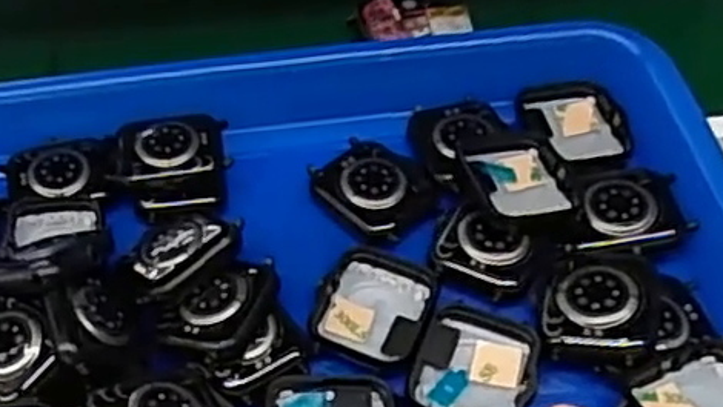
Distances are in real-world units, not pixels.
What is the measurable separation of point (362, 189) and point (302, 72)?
0.327 feet

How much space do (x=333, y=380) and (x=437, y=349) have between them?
0.038 metres

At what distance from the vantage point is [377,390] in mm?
310

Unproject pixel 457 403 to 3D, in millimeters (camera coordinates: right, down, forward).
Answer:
(30, 65, 311)

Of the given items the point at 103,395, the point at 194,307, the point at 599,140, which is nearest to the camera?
the point at 103,395

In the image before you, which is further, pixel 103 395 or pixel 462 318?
pixel 462 318

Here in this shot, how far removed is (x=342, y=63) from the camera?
436 millimetres

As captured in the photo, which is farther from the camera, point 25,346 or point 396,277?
point 396,277

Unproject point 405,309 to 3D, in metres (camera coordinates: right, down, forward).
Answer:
(0.014, 0.037, 0.331)

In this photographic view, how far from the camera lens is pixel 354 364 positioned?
314 mm

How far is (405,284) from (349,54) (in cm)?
14.0

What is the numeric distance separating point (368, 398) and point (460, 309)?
4.4cm

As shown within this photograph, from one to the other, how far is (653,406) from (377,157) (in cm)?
13.0

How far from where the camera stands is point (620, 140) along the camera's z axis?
0.388m

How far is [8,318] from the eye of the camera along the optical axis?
0.290m

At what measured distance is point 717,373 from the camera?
31.8 centimetres

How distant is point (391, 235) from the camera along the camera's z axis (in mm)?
351

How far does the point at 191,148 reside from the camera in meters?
0.353

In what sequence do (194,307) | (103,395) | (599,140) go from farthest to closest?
1. (599,140)
2. (194,307)
3. (103,395)

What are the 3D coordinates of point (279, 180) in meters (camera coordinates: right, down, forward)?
(-0.033, -0.009, 0.367)

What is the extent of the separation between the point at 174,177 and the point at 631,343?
0.550 ft

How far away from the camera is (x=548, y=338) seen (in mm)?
319
